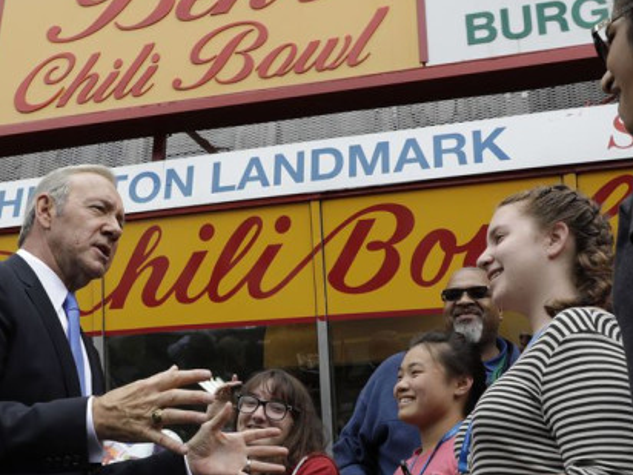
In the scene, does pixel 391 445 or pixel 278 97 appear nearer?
pixel 391 445

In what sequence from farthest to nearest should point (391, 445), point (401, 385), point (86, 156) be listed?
1. point (86, 156)
2. point (391, 445)
3. point (401, 385)

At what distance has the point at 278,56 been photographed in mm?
6737

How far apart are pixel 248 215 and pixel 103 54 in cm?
221

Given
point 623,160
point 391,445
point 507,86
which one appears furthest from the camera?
point 507,86

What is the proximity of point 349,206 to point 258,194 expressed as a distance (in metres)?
0.59

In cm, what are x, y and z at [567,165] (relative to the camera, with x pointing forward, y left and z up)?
(544, -143, 41)

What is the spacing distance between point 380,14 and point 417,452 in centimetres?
379

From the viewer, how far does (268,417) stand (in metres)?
3.54

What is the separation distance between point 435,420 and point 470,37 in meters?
3.69

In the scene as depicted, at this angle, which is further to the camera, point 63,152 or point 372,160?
point 63,152

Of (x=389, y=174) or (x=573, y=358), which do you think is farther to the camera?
(x=389, y=174)

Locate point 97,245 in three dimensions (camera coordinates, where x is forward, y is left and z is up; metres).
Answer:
(2.43, 0.60, -0.02)

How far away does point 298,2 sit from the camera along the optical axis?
6903mm

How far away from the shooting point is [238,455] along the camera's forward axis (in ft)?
6.85

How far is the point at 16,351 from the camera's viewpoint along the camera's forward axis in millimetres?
2047

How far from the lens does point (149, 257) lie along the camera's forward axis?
19.7ft

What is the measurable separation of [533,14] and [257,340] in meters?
2.91

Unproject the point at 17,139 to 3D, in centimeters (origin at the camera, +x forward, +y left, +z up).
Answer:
(700, 238, 79)

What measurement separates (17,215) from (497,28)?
354 centimetres

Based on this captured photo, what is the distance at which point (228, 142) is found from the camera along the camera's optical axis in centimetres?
843

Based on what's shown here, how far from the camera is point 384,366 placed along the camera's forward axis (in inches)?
175

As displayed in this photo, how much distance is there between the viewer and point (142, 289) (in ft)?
19.7
